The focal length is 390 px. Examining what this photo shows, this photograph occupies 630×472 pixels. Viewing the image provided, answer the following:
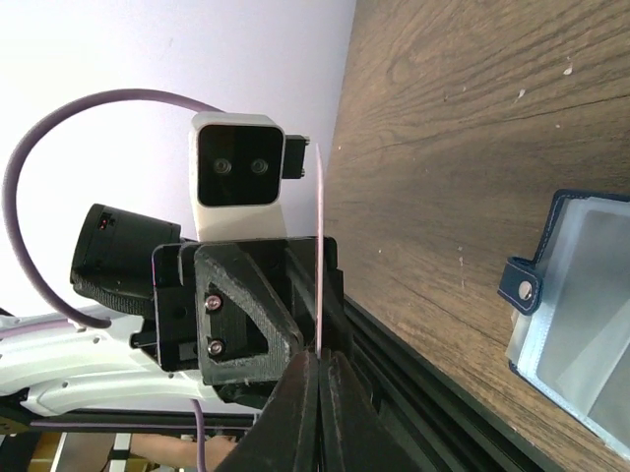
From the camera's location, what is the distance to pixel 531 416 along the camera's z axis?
0.661 feet

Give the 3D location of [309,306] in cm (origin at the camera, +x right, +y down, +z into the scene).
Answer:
(-0.1, 2.7, 14.7)

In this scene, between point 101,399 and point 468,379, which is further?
point 101,399

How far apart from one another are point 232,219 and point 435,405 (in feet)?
0.688

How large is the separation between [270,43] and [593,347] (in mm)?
683

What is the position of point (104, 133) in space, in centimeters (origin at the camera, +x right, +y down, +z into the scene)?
(-34.8, -17.2, 63.6)

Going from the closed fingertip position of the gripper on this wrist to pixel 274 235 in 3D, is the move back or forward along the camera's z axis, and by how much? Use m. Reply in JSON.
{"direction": "forward", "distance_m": 0.118}

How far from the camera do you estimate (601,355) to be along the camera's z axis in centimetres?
15.8

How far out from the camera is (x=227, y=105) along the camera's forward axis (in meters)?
0.679

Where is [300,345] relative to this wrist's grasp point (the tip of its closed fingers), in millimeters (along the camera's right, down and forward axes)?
(-6, 2, 31)

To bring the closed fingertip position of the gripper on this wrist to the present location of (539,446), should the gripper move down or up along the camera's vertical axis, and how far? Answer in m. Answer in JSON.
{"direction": "down", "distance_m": 0.073}

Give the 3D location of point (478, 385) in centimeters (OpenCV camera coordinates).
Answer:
(10.5, 9.5, 24.2)

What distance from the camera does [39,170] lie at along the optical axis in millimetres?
619

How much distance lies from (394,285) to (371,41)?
0.367 m

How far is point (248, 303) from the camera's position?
14.6 centimetres

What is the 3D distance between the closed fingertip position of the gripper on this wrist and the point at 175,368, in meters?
0.129

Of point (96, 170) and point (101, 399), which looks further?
point (96, 170)

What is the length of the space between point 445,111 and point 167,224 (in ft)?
0.799

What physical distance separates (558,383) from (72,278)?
0.291 m

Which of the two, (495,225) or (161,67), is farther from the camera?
(161,67)

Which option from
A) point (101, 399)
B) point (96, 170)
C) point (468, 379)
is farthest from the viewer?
point (96, 170)

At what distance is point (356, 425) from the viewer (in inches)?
2.38

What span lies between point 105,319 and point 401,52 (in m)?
0.409

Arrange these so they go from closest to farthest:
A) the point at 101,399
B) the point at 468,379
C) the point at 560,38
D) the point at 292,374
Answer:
the point at 292,374 < the point at 560,38 < the point at 468,379 < the point at 101,399

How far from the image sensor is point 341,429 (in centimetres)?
6.0

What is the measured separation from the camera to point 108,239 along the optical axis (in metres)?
0.264

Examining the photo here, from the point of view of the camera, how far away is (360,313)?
450mm
